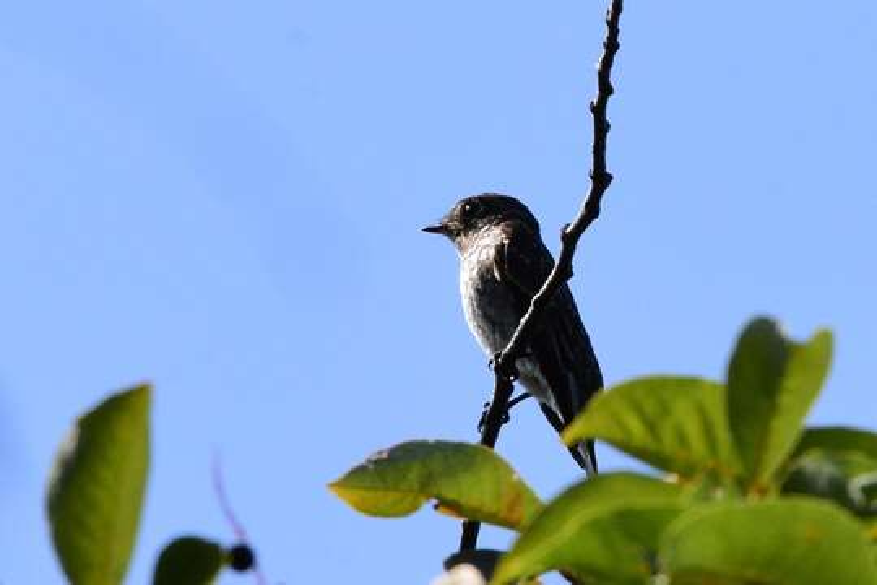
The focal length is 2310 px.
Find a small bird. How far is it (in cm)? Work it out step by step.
Position in the image: (509, 298)
Endpoints: (466, 197), (593, 473)
Apparent size = sqrt((593 - 466)^2 + (473 - 197)^2) = 304 px
Real size ≈ 11.8 cm
Distance from the camera = focal length * real size / apparent size = 2310 * 11.8 / 304 = 89.7 cm
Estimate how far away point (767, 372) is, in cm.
38.1
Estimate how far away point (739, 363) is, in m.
0.382
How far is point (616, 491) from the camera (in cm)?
38.2
